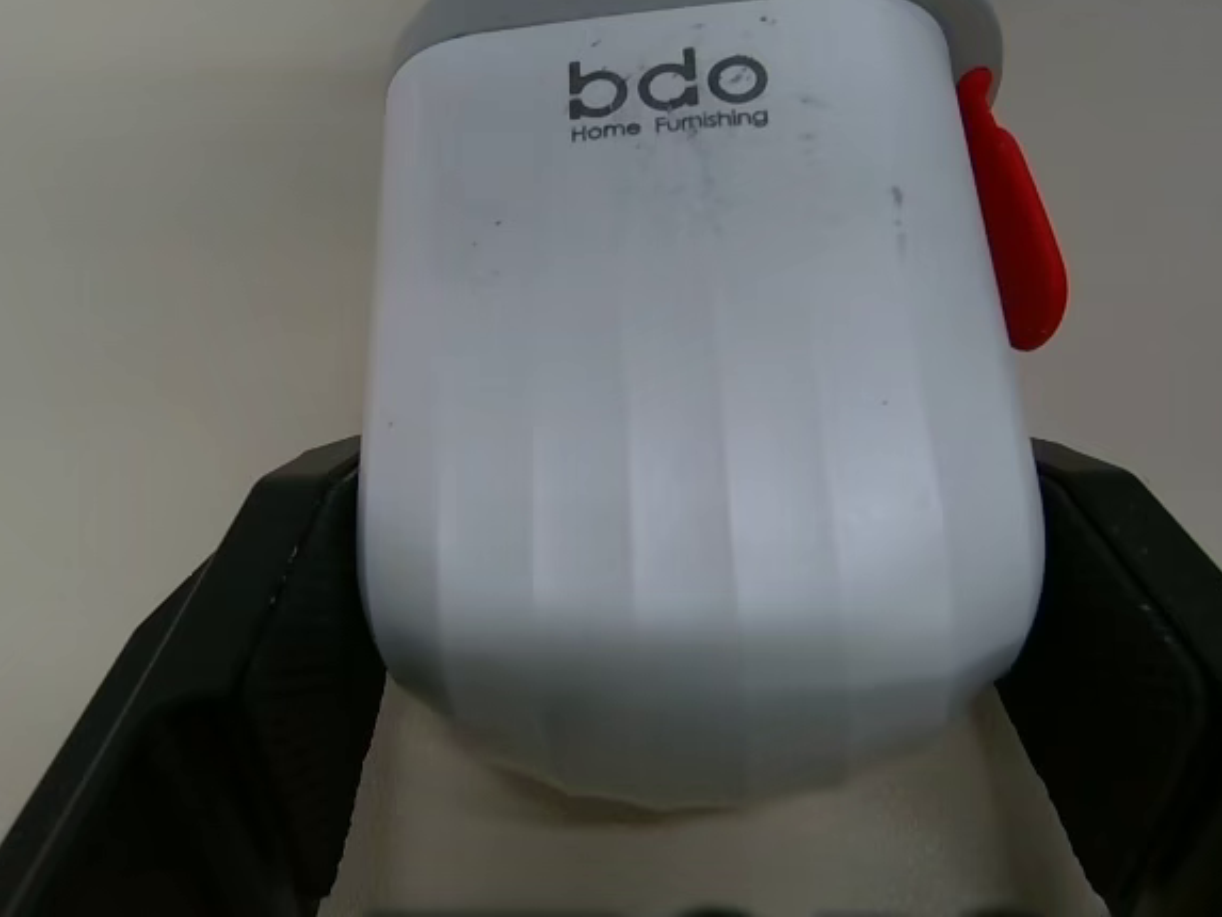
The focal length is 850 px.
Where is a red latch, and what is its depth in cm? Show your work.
Pixel: (1031, 267)
Edge pixels: (986, 69), (1045, 340)
Apparent size = sqrt((1045 - 986)^2 + (340 - 69)^2) = 277 px
Actual size ≈ 3.1 cm
Distance from the camera = focal length * actual size / apparent size = 850 * 3.1 / 277 = 9.5 cm
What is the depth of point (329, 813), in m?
0.071
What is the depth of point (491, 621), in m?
0.065
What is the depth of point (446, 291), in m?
0.076
